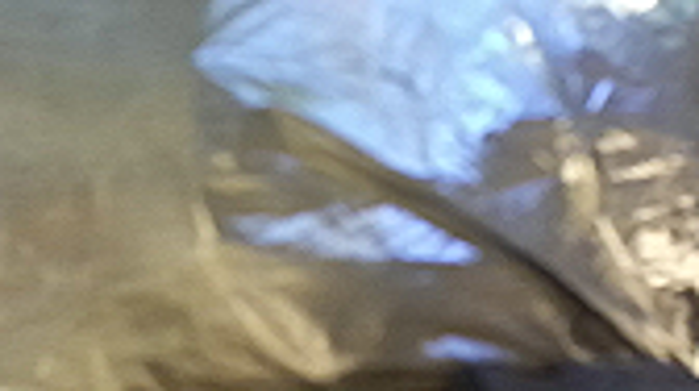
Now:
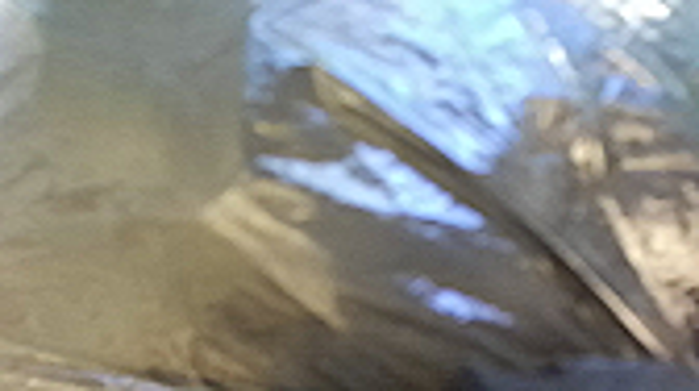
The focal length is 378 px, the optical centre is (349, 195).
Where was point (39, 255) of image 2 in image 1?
out of view
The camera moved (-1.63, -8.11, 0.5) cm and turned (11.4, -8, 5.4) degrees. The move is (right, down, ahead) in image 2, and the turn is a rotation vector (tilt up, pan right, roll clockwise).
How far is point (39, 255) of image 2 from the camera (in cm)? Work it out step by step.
In image 1: out of view, so can't triangulate
Depth by eye ≈ 22.7 cm
